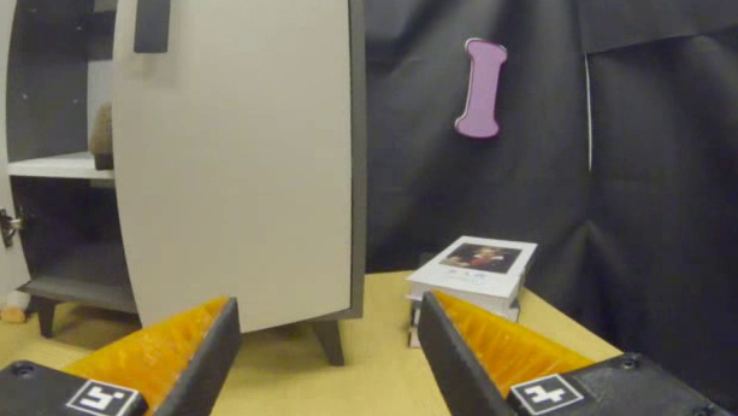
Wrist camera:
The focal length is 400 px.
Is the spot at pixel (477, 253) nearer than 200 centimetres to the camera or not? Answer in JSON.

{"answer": true}

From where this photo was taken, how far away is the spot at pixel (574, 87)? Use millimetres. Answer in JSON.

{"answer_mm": 953}

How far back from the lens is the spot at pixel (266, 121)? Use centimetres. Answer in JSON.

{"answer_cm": 36.7}

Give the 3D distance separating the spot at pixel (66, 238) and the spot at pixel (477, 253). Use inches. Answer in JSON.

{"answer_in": 30.6}

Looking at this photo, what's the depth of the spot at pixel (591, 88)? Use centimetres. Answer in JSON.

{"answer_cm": 93.8}

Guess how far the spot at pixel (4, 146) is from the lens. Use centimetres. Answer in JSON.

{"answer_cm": 34.5}

